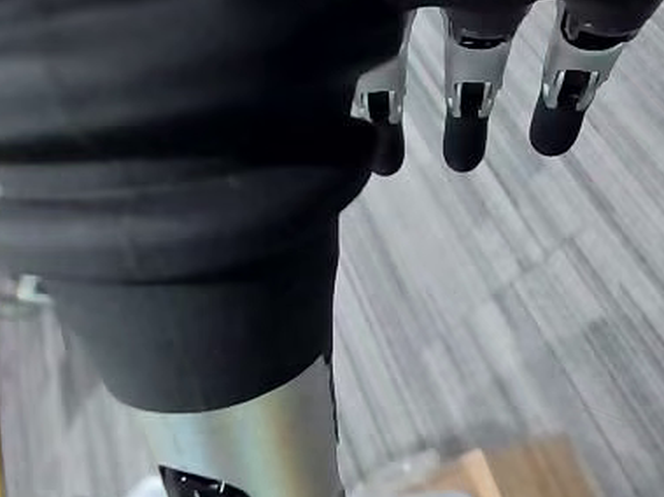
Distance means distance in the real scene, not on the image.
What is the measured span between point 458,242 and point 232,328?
0.704 m

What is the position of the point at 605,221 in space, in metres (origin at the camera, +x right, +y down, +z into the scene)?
(0.323, -0.033, 0.604)

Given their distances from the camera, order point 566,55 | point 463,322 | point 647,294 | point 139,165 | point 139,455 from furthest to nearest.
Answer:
1. point 139,455
2. point 463,322
3. point 647,294
4. point 566,55
5. point 139,165

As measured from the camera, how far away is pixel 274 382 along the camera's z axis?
0.231 ft

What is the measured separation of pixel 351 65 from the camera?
0.059m

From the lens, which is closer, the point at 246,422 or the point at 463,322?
the point at 246,422

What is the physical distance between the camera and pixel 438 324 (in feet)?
2.425

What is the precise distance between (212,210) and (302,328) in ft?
0.071

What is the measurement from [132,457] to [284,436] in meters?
1.371

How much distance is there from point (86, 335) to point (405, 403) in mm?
740

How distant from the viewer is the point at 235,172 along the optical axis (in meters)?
0.055

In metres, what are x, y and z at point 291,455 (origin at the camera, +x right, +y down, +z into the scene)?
(-0.006, 0.030, 0.074)

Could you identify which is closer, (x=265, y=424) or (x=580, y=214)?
(x=265, y=424)

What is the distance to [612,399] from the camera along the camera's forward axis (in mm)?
554

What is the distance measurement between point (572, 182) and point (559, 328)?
0.181m

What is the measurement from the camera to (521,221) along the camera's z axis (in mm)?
677

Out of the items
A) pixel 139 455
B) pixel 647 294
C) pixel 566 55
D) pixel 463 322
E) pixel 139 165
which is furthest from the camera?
pixel 139 455

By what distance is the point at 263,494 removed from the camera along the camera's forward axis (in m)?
0.075

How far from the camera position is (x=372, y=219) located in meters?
0.866

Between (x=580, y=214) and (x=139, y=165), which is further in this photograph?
(x=580, y=214)

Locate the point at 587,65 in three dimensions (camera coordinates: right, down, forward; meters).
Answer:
(0.066, -0.047, 0.135)

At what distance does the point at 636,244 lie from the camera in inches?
22.66

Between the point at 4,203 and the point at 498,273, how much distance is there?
67.7 cm
